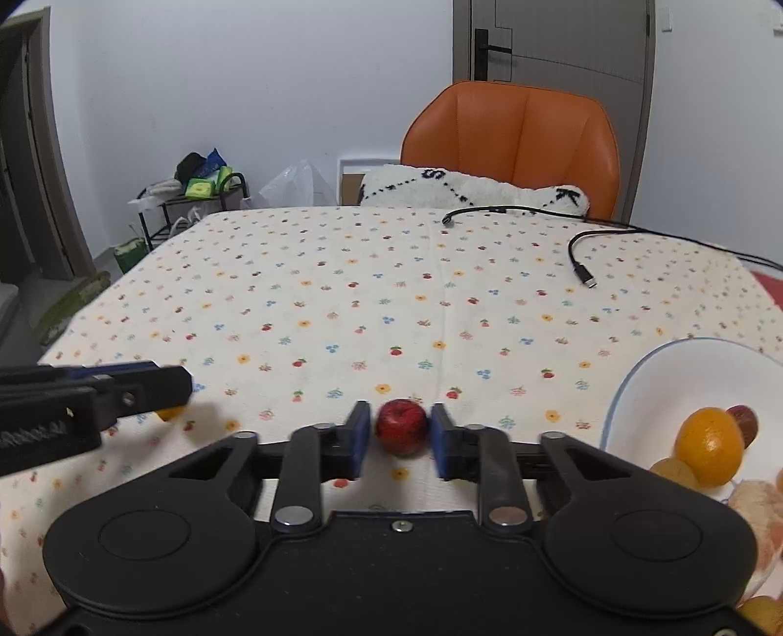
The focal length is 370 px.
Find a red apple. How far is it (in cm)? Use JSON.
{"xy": [401, 426], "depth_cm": 15.0}
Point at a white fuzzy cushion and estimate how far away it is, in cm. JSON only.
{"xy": [469, 188], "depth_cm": 69.1}
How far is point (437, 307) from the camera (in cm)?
24.9
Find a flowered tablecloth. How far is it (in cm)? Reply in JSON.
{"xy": [342, 293], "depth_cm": 26.7}
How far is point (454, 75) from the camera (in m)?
1.25
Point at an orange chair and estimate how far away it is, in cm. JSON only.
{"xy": [509, 131], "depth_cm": 71.1}
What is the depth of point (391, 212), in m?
0.40
